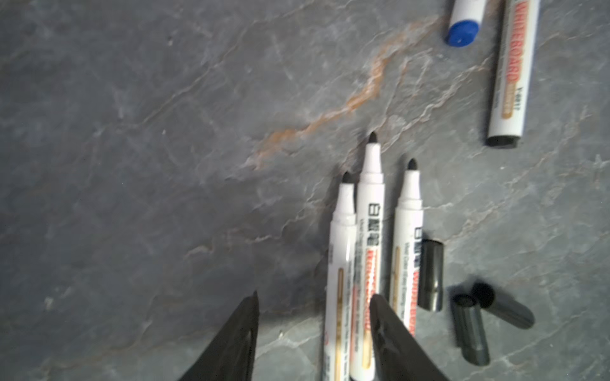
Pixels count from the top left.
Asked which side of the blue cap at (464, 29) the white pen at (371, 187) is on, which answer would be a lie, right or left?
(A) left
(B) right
B
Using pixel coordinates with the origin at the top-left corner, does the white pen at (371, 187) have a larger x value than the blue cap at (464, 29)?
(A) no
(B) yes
A
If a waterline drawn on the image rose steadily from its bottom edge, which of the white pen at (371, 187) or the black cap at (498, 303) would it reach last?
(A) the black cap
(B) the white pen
B
